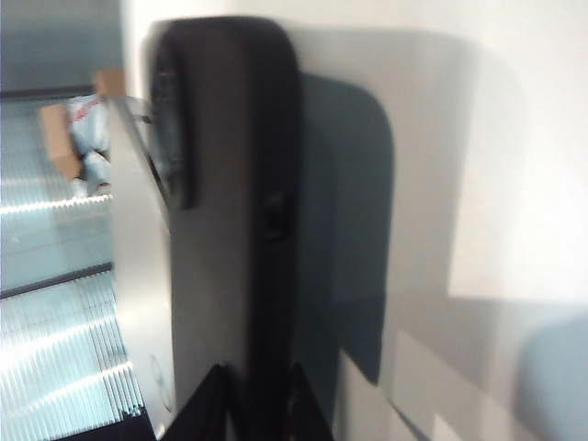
[INFO] the phone at pixel column 231, row 184 vs the spot at pixel column 189, row 337 farther: The spot at pixel column 189, row 337
[INFO] the spot at pixel column 512, row 21 camera distance: 5.0 cm
[INFO] true distance the spot at pixel column 401, row 403 to the phone at pixel column 231, row 184: 5.8 cm
[INFO] range to the spot at pixel column 363, row 115: 7.6 cm
[INFO] distance from the spot at pixel column 303, row 22 to the spot at pixel column 512, row 21: 4.5 cm
[INFO] the spot at pixel column 241, row 380 ↔ the spot at pixel column 189, row 337 distance: 3.8 cm
[INFO] the spot at pixel column 363, row 115 → the spot at pixel column 222, row 108 length: 2.7 cm
